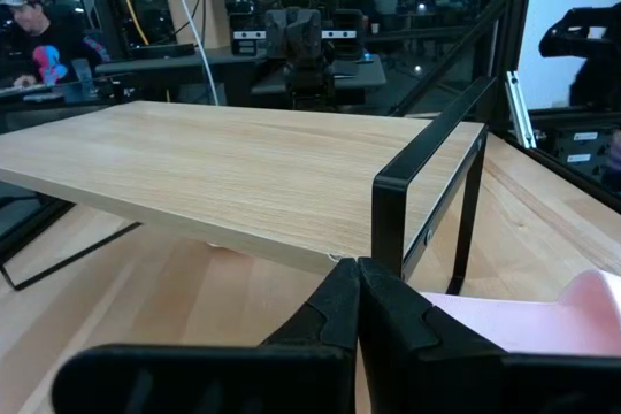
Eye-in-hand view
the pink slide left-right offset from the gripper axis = 16 centimeters right.
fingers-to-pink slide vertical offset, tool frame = 8 centimeters down.
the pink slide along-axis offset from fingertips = 9 centimeters.
